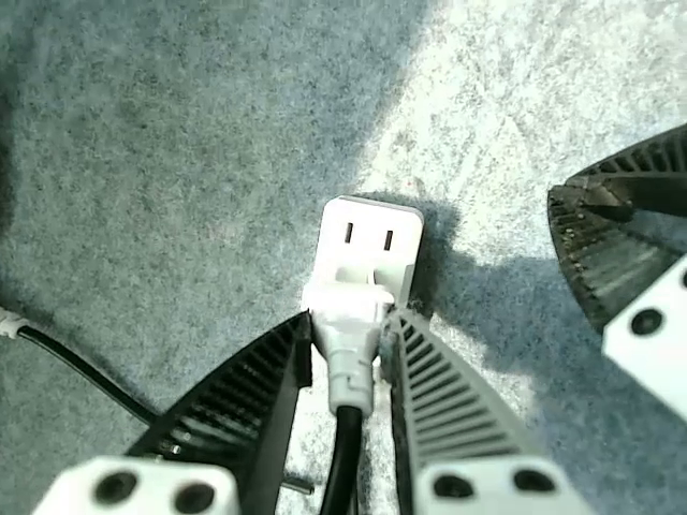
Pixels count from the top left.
**I want to know how far the plug at column 344, row 365 is from the socket at column 370, row 241.
A) 0.082 m
B) 0.021 m
C) 0.042 m
D) 0.011 m**
C)

**How much further from the camera does the point at column 93, row 65 appear to be than the plug at column 344, row 365?
A) 0.080 m
B) 0.114 m
C) 0.040 m
D) 0.057 m**
D)

**How far is it from the point at column 639, row 54 over to the point at column 587, row 393?
A) 0.103 m
B) 0.063 m**
A)

**please estimate depth for the socket at column 370, row 241
A) 0.145 m
B) 0.262 m**
A)

**Check if the point at column 149, row 486 is closer to camera than the point at column 587, row 393.
A) No
B) Yes**
B)

**Assess if the point at column 639, row 54 is at a larger distance from the camera than the point at column 10, row 131.
A) Yes
B) No**
B)

